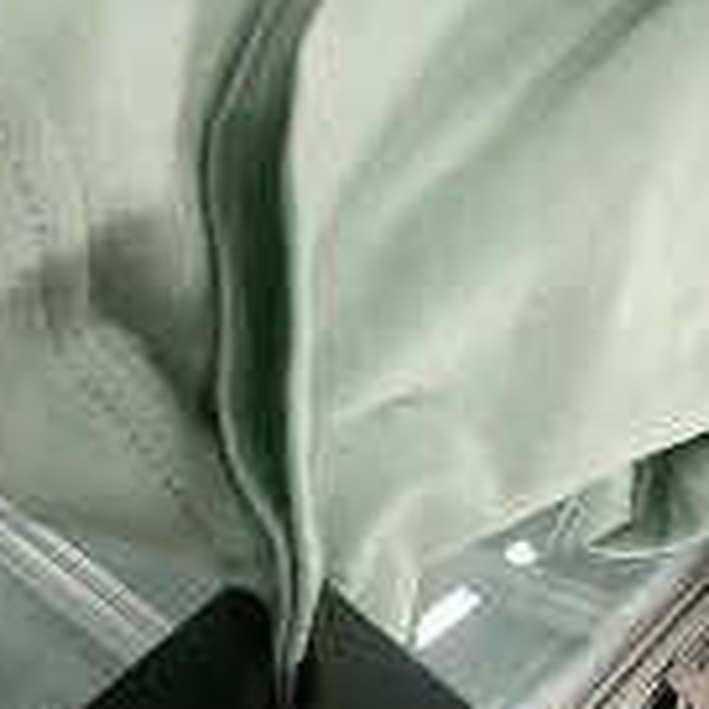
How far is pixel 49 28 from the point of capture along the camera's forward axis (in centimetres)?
13.9

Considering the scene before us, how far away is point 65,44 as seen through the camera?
0.141 meters

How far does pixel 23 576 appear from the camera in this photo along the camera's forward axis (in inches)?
7.42

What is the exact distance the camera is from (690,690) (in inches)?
24.34

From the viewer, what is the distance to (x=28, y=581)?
7.49 inches

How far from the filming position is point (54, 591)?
19.6cm
